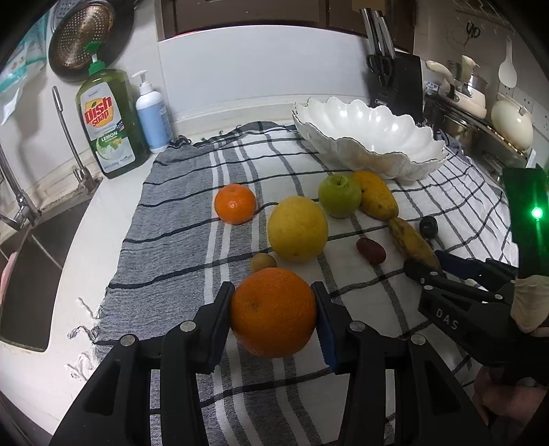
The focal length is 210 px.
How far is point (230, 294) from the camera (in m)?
0.10
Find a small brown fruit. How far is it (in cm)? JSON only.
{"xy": [261, 260], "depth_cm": 17.7}
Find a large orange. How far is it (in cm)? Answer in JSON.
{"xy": [273, 308], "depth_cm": 8.9}
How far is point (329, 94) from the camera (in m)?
0.45
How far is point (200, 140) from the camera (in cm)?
40.0
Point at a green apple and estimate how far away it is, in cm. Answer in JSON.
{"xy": [340, 194], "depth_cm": 20.8}
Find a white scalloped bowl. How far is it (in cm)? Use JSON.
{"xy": [366, 138], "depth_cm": 37.8}
